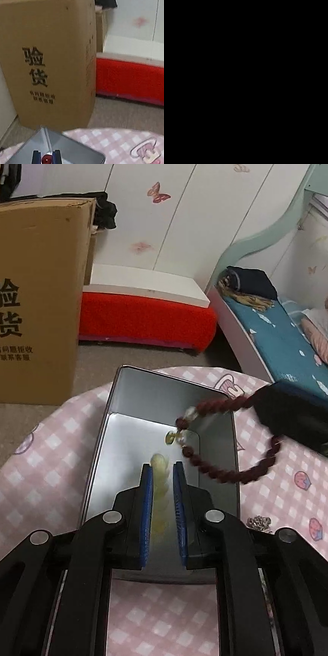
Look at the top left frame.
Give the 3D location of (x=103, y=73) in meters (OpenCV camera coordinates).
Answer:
(0.144, -0.056, 1.220)

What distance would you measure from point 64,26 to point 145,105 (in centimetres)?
92.3

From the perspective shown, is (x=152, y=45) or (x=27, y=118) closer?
(x=27, y=118)

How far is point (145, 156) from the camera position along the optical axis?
0.847ft

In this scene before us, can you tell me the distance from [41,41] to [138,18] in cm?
85.7

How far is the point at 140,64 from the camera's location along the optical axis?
114.1 cm

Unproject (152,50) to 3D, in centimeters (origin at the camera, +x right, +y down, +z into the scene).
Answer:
(49.6, -22.7, 121.5)

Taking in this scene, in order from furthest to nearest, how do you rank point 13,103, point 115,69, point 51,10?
point 115,69, point 13,103, point 51,10

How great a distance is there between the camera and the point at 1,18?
0.725 metres

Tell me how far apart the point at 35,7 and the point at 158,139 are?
61.8cm

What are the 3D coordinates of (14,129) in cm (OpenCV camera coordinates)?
(-45.2, 31.9, 115.9)

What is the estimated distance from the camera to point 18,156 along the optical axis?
0.650ft

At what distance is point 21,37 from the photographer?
30.22 inches

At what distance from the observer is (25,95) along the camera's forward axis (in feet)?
3.291

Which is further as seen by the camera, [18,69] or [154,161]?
[18,69]

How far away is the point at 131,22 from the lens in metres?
1.320

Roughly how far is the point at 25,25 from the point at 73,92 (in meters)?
0.391

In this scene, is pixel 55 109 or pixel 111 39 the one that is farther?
pixel 111 39

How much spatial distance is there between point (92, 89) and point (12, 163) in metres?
0.972

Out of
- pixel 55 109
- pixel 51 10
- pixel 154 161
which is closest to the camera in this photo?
pixel 154 161

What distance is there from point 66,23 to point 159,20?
0.899 m

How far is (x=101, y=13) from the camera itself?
3.430 feet

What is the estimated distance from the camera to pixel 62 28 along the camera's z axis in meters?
0.699
